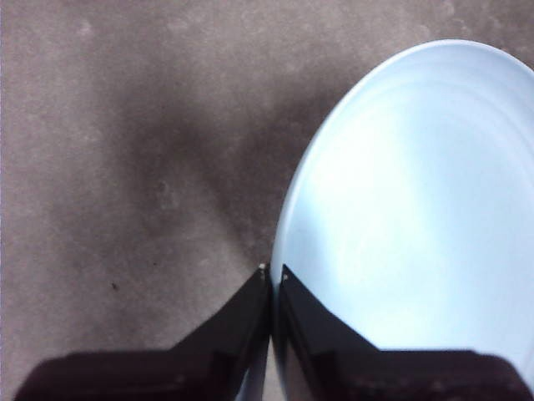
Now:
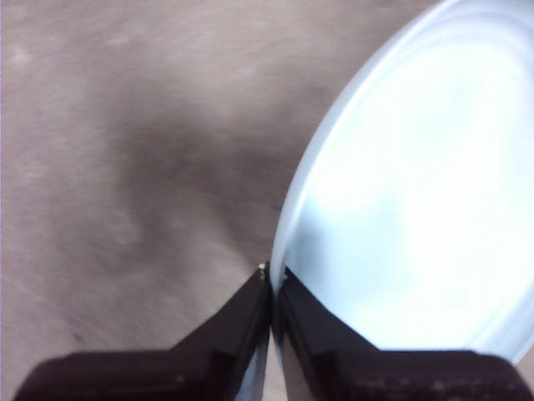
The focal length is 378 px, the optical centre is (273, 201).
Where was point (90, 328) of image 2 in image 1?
[129, 281]
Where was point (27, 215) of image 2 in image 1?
[80, 175]
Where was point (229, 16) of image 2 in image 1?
[275, 15]
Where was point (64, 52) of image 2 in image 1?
[123, 31]
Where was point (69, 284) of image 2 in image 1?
[114, 240]
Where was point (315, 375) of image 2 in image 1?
on the gripper
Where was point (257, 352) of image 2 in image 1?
on the gripper
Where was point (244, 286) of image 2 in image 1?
on the gripper
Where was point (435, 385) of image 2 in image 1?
on the gripper
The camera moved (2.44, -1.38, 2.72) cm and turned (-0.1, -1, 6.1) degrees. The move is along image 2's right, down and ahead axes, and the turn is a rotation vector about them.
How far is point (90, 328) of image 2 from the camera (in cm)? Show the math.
Same point in image 1: (129, 281)
Lens distortion: small
Without the rotation = (129, 281) rotated by (0.1, 1, -6.1) degrees = (146, 294)
Shift in x = 146 - 90 = 56 px
Pixels from centre = 146 - 273 = -127 px
Depth = (focal length × move right - pixels from centre × move ahead) / shift = (378 × 2.44 - (-127) × 2.72) / 56 = (922.32 - (-345.44)) / 56 = 1267.76 / 56 = 22.6 cm
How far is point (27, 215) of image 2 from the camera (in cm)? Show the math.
Same point in image 1: (80, 175)
Lens distortion: small
Without the rotation = (80, 175) rotated by (0.1, 1, -6.1) degrees = (87, 195)
Shift in x = 87 - 27 = 60 px
Pixels from centre = 87 - 273 = -186 px
Depth = (focal length × move right - pixels from centre × move ahead) / shift = (378 × 2.44 - (-186) × 2.72) / 60 = (922.32 - (-505.92)) / 60 = 1428.24 / 60 = 23.8 cm
